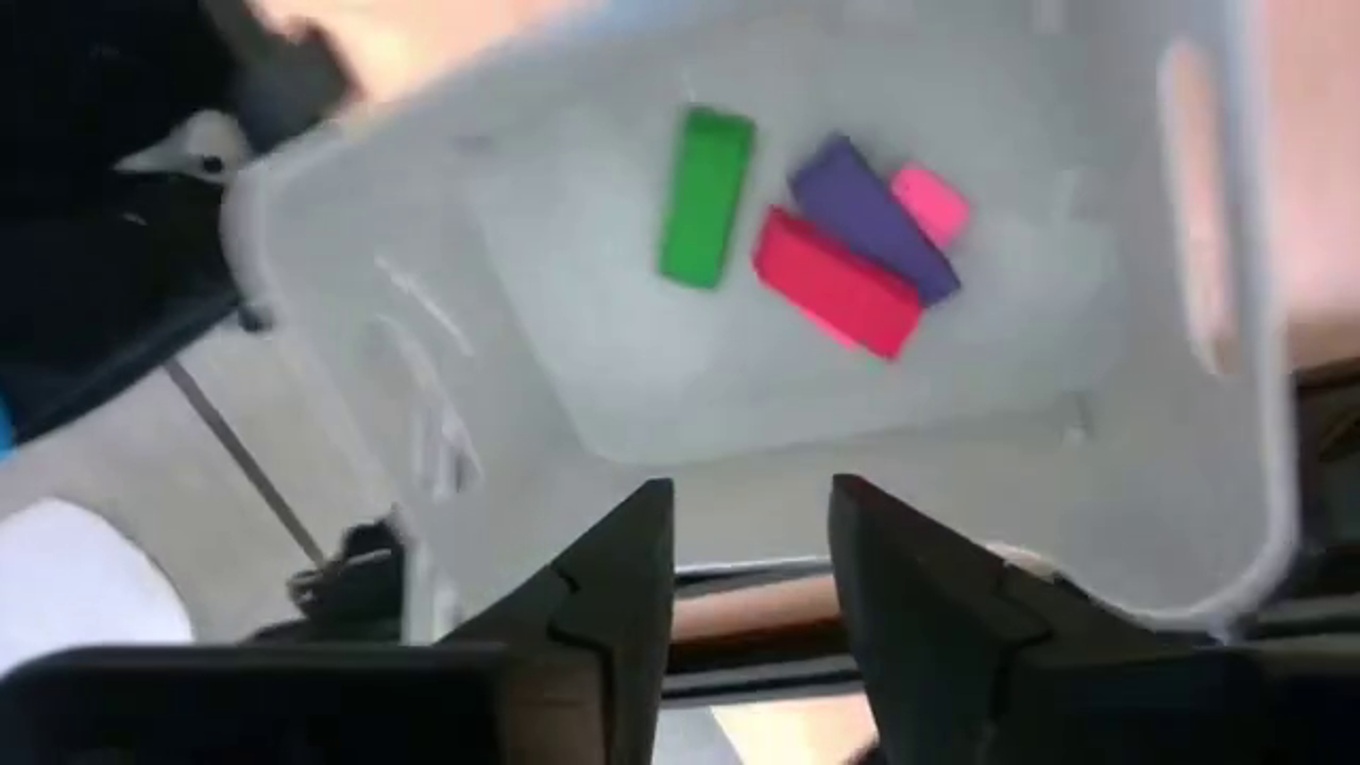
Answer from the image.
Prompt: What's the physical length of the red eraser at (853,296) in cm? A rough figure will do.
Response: 5

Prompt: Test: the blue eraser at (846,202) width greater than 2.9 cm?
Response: no

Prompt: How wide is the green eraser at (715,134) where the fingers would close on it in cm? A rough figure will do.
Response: 2

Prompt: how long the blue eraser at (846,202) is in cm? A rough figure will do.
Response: 5

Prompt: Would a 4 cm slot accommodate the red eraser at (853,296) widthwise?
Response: yes

